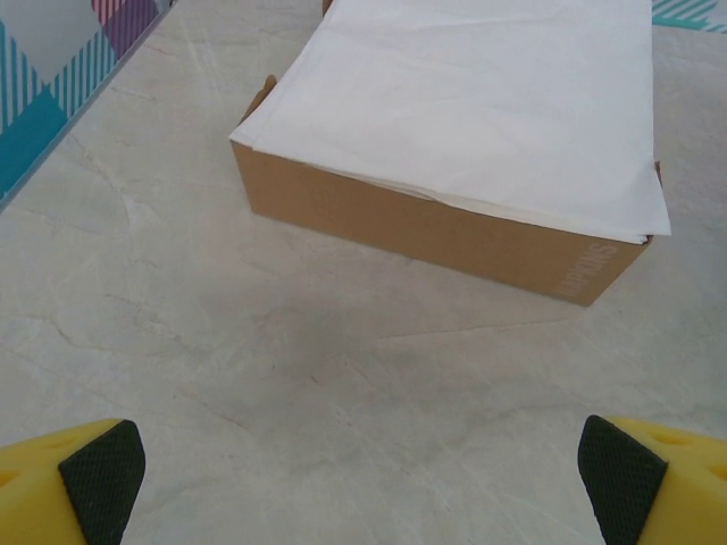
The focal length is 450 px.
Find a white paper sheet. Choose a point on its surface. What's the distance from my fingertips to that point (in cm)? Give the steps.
Where the fingertips would meet: pixel (360, 442), depth ≈ 9.3 cm
White paper sheet: pixel (503, 108), depth ≈ 23.2 cm
Ahead = object depth - fingertip depth = 23.2 - 9.3 = 13.9 cm
Right of the fingertips ≈ 7.6 cm
Down from the fingertips ≈ -12.2 cm
Total distance = √(ahead² + right² + down²) = √(13.9² + 7.6² + (-12.2)²) = 20.0 cm
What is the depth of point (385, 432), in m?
0.209
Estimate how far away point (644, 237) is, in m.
0.193
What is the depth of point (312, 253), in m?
0.261
